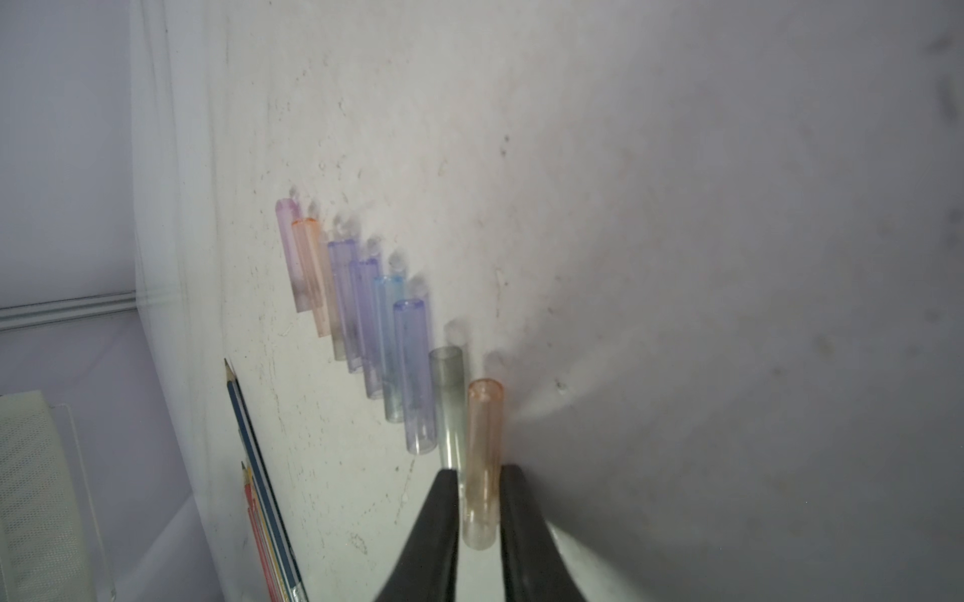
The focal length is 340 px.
<question>Estimate the gripper-frame move that brings the fingertips to the orange translucent cap near (484, 442). (in centimeters)</question>
<answer>right 0 centimetres, up 1 centimetre, forward 0 centimetres</answer>
<question>Can you tell me the distance from the gripper's fingers to the grey cap near (450, 401), in centimeters?</question>
<answer>~2 centimetres</answer>
